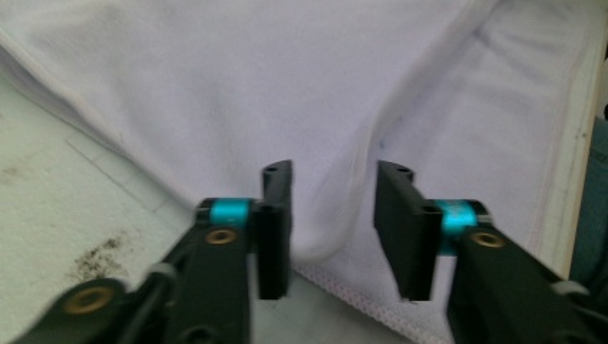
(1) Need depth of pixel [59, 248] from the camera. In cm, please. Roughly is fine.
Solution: 13 centimeters
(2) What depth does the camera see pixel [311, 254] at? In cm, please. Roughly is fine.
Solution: 12 centimeters
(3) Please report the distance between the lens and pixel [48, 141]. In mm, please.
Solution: 164 millimeters
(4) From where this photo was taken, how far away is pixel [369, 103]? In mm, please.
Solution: 194 millimeters
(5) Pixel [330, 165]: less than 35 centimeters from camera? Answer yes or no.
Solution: Yes
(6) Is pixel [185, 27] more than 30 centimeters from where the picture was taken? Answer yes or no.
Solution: No
